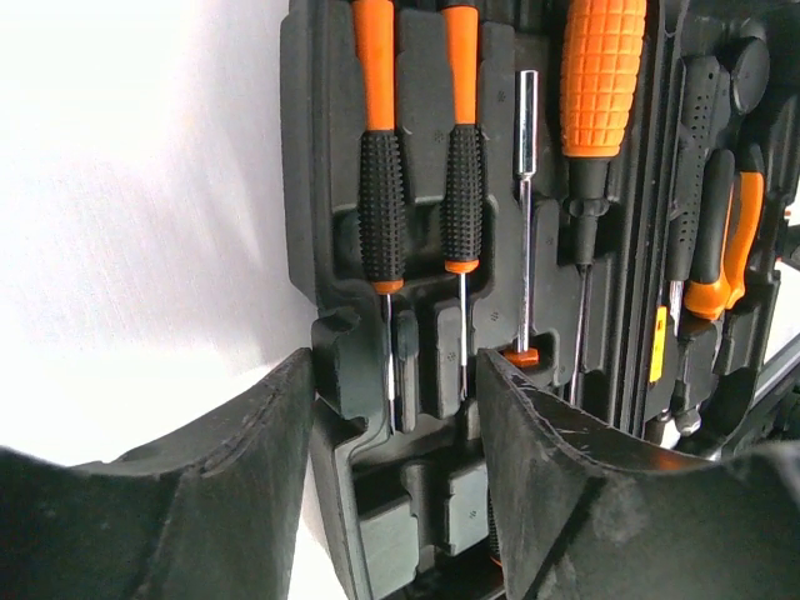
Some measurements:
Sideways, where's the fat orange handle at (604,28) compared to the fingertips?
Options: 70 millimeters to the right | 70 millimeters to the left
70 millimeters to the right
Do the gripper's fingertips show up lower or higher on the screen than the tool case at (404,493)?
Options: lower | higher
higher
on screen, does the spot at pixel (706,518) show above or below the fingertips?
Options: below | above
below
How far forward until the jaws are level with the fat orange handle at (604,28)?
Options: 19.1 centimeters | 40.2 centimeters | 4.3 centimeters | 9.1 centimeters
9.1 centimeters
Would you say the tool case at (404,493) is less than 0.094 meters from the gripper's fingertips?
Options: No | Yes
Yes
